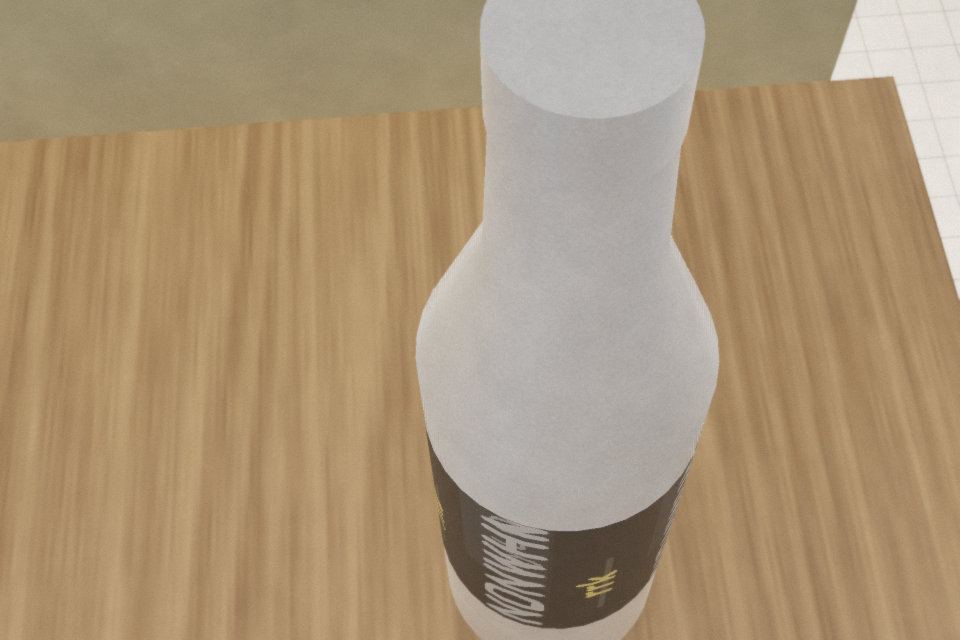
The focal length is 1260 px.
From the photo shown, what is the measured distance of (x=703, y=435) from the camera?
0.390 m

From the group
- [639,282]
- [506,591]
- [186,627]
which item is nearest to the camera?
[639,282]

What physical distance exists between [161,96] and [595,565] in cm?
34.2

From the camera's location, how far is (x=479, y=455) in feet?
0.779

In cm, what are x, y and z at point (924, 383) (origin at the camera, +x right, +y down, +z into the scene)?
(13.9, 2.0, 39.6)

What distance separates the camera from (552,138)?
0.167 metres

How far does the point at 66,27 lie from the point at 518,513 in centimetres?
33.8

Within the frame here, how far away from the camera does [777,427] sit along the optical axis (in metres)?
0.390

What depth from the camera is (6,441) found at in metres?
0.394

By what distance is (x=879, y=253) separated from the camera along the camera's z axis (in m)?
0.419

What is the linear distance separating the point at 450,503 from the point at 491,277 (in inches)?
3.23

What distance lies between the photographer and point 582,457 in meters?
0.230

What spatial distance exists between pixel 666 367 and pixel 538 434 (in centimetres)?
2.6

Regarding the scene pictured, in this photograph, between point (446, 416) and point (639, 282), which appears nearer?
point (639, 282)

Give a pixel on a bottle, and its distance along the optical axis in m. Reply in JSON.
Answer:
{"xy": [569, 323], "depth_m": 0.208}

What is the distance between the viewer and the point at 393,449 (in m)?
0.390

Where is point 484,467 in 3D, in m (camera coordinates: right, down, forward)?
(0.001, 0.028, 0.239)

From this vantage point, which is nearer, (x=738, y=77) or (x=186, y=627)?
(x=186, y=627)
